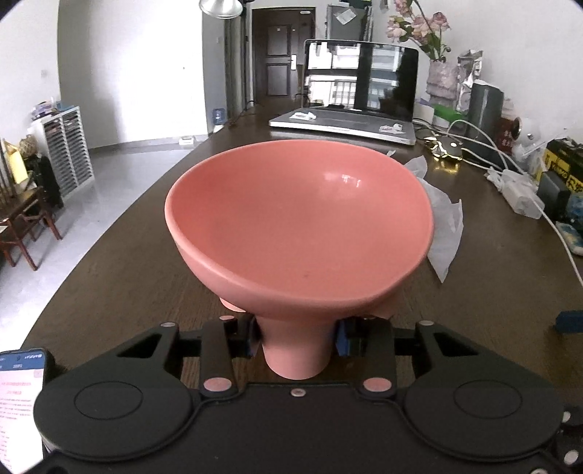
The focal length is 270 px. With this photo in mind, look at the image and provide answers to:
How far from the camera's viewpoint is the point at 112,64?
2.393 meters

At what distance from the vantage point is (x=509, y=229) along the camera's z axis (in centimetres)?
24.1

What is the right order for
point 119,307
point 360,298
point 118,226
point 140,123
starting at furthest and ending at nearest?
1. point 140,123
2. point 118,226
3. point 119,307
4. point 360,298

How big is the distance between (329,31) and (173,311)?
3.968 m

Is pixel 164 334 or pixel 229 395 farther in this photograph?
pixel 164 334

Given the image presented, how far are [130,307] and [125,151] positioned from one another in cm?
384.5

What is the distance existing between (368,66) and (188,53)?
306.2 centimetres

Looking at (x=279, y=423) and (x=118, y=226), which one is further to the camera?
(x=118, y=226)

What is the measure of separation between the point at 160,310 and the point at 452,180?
15.04 inches

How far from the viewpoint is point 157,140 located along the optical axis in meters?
3.117

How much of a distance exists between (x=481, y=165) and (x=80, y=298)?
0.597 m

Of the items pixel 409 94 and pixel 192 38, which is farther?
pixel 192 38

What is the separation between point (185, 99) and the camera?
2802 mm

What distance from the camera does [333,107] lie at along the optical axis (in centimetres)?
66.5

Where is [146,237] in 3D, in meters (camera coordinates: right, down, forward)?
(-0.139, -0.003, 0.218)

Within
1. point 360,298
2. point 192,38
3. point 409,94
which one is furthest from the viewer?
point 192,38

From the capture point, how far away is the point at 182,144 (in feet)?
10.088

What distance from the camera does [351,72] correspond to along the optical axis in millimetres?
593

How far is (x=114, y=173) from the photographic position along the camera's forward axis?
92.93 inches

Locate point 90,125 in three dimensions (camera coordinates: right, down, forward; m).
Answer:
(-3.103, -1.709, 2.841)

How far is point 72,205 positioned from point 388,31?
2674 millimetres

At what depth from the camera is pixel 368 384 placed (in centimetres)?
5.8

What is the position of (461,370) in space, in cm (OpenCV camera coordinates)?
(4.3, 3.4, 5.5)
